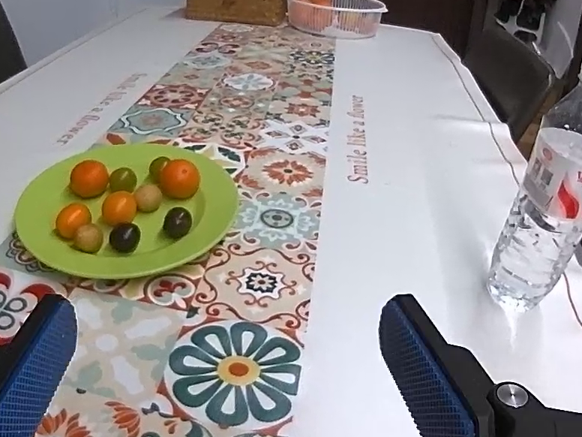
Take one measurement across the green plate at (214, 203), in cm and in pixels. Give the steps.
Real size ≈ 21.6 cm
Edges: (14, 218), (237, 204)
Size in pixels = √((237 − 14)² + (218 − 204)²) = 223 px
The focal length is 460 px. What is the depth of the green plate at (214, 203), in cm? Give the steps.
Distance from the camera = focal length × real size ÷ size in pixels = 460 × 21.6 ÷ 223 = 44.6 cm
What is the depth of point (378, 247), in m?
0.42
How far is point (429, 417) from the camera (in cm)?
8.2
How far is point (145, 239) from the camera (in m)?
0.41
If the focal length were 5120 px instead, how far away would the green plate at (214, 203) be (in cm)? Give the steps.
Distance from the camera = focal length × real size ÷ size in pixels = 5120 × 21.6 ÷ 223 = 495.9 cm
